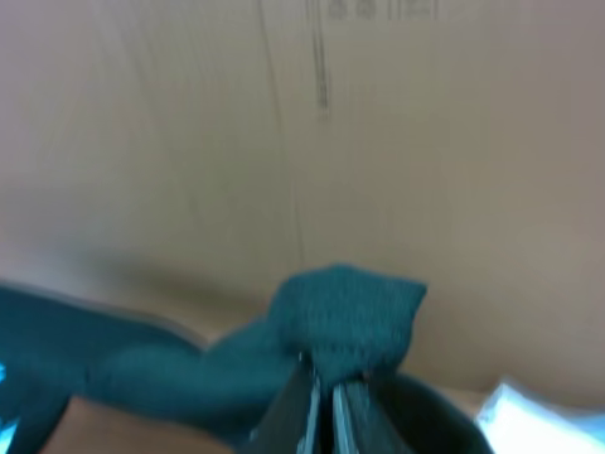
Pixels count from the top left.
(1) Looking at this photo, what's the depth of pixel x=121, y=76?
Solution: The camera is 43.6 centimeters from pixel x=121, y=76.
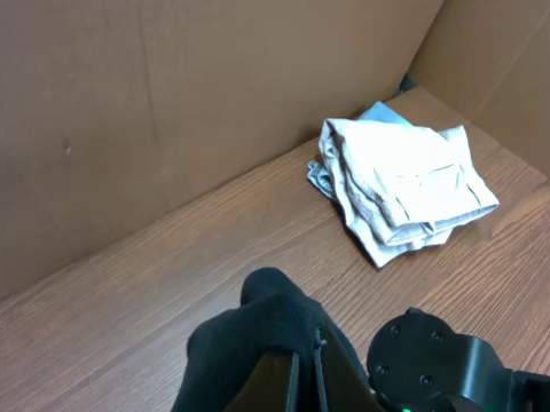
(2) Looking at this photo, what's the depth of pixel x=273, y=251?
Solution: The camera is 61.3 centimeters from pixel x=273, y=251.
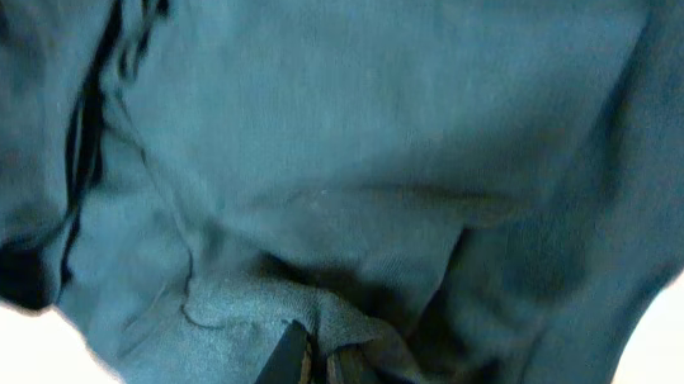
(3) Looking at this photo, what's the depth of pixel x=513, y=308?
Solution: The camera is 14.7 centimeters from pixel x=513, y=308.
